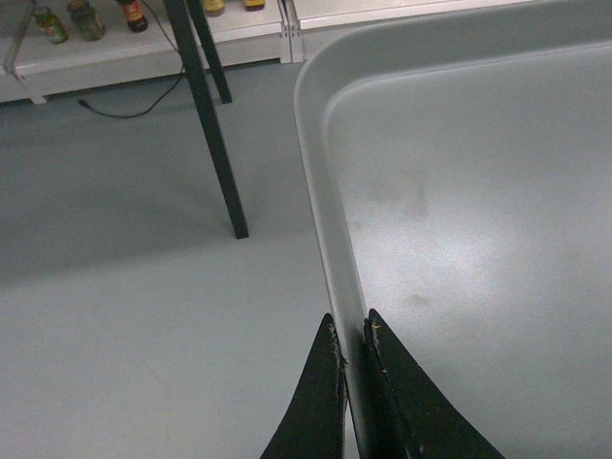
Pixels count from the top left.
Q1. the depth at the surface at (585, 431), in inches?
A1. 3.8 in, roughly.

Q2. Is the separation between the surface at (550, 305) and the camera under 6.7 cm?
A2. No.

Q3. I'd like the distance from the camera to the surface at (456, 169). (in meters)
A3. I'd estimate 0.124 m.

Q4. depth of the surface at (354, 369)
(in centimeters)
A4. Roughly 8.8 cm.

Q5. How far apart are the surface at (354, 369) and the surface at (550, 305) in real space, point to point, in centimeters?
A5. Close to 6.3 cm.

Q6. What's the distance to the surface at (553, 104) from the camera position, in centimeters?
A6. 13.5 cm.

